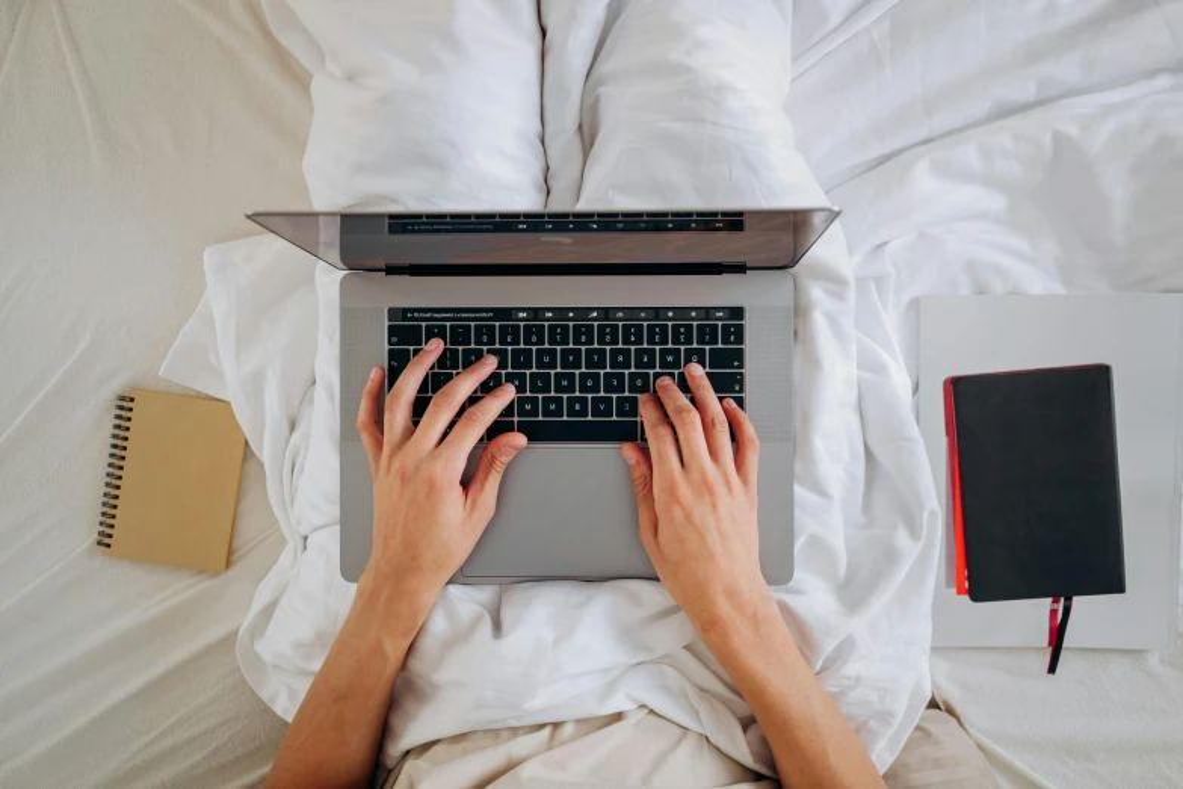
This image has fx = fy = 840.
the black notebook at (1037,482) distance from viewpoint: 0.683 m
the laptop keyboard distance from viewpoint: 0.624 m
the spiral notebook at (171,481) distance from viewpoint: 0.752 m
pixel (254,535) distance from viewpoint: 0.757 m
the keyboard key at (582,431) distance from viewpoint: 0.624 m
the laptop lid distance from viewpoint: 0.577 m
